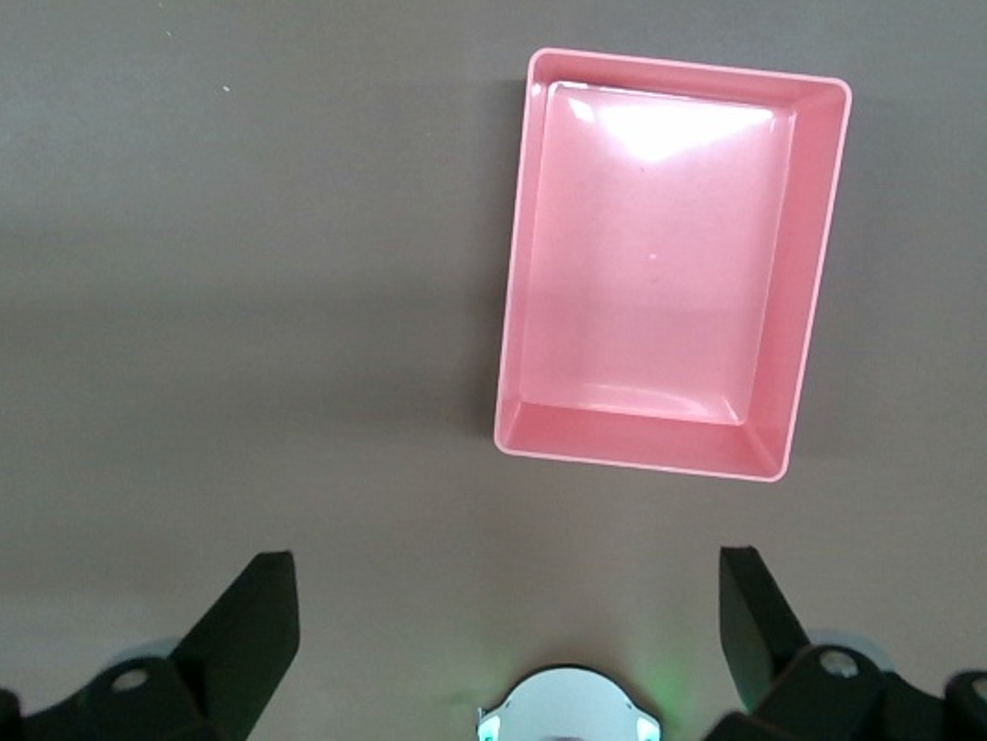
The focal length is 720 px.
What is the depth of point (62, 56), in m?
0.636
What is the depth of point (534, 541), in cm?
71.1
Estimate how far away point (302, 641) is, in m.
0.744
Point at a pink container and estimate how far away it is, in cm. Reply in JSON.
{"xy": [802, 317], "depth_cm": 57.9}
